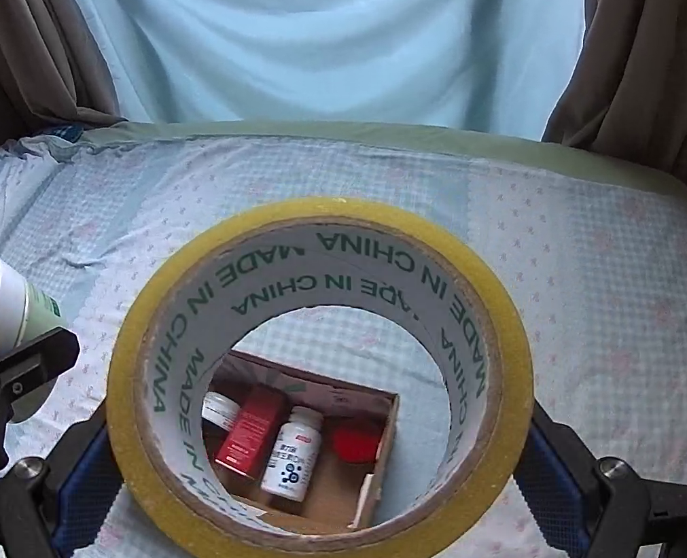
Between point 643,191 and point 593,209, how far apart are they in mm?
144

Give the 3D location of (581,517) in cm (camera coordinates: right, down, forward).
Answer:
(4.7, 4.7, 6.2)

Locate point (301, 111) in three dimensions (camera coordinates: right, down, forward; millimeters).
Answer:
(-110, -448, 1051)

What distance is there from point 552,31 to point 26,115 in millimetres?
1424

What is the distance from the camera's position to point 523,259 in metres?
0.570

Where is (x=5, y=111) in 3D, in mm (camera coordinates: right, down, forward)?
(-1073, -529, 915)

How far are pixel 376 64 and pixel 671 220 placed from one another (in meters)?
0.727

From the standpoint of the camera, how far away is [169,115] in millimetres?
1169

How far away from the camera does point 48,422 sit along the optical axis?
487 mm

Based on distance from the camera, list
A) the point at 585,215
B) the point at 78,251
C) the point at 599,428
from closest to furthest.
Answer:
the point at 599,428
the point at 585,215
the point at 78,251

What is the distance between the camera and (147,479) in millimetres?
72

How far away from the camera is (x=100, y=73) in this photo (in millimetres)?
980

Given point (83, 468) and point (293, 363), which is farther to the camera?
point (293, 363)

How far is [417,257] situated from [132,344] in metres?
0.073

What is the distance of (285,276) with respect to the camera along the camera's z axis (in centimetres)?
11.6

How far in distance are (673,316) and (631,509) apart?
60.8 cm

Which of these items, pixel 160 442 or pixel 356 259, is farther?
pixel 356 259

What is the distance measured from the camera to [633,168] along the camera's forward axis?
0.654 metres

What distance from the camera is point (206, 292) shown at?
10.4 cm

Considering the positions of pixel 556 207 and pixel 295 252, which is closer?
pixel 295 252

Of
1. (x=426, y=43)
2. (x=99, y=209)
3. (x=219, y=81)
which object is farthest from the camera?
(x=219, y=81)

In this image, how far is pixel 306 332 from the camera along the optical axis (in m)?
0.548

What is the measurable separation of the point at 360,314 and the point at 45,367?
0.440 metres
